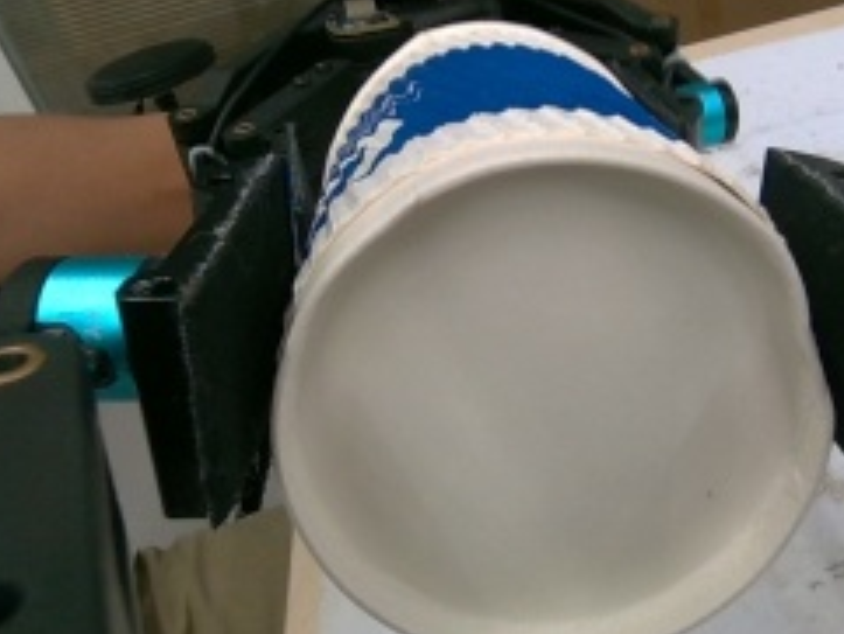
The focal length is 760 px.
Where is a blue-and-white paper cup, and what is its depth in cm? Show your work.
Pixel: (555, 408)
Edges: (295, 292), (832, 426)
Size in the image = √((832 - 295)² + (426 - 292)²) = 553 px
Real size ≈ 5.8 cm
Distance = focal length · real size / size in the image = 760 · 5.8 / 553 = 8.0 cm
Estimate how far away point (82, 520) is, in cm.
5.1
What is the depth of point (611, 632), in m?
0.09
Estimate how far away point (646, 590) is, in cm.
8.8
